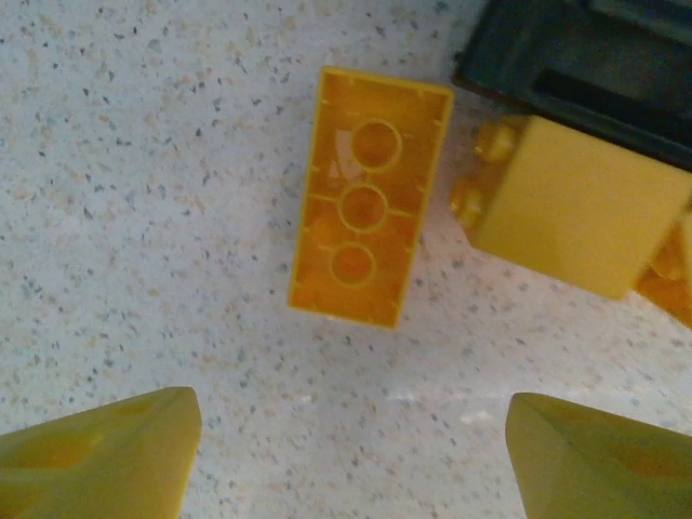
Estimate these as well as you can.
Operator: distance camera the black bin
Tell me briefly.
Robot: Depth: 8 centimetres.
Operator: Not the length, the width: how wide is the orange-yellow lego? Tell me briefly.
Robot: About 3 centimetres across.
Operator: Say the depth of the orange-yellow lego. Tell me briefly.
Robot: Roughly 11 centimetres.
Operator: Estimate the actual length of the orange-yellow lego. Tell me briefly.
Robot: around 6 centimetres
